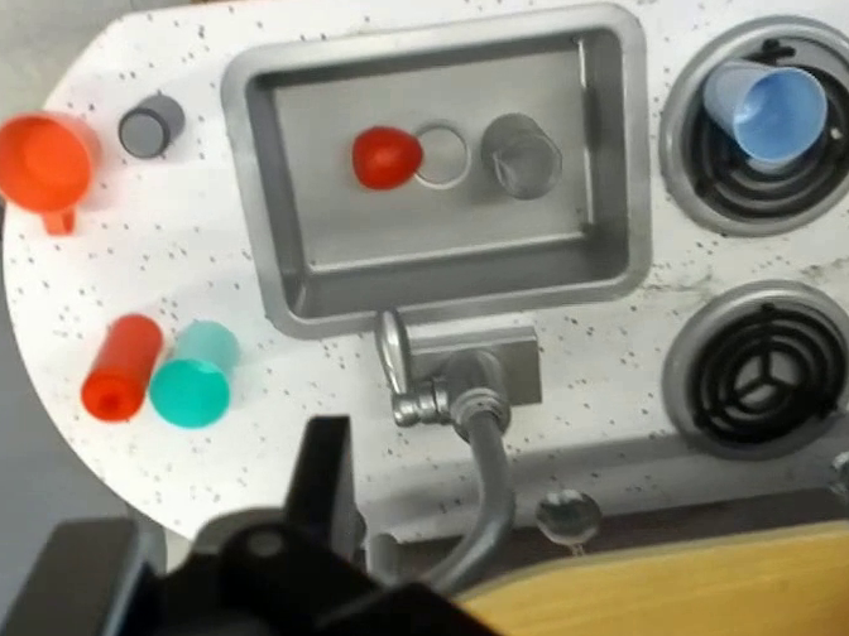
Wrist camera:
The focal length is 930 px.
Operator: Is the x-value of the faucet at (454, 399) larger than that of the teal cup at (190, 389) in the image?
[A] yes
[B] no
Robot: A
Operator: Reading across the image the way English is read, which one comes earlier, the faucet or the orange cup at (43, 153)?
[A] the orange cup
[B] the faucet
Robot: A
Operator: Looking from the camera, should the label 'the orange cup at (43, 153) is on the right of the teal cup at (190, 389)' be rejected?
[A] yes
[B] no
Robot: A
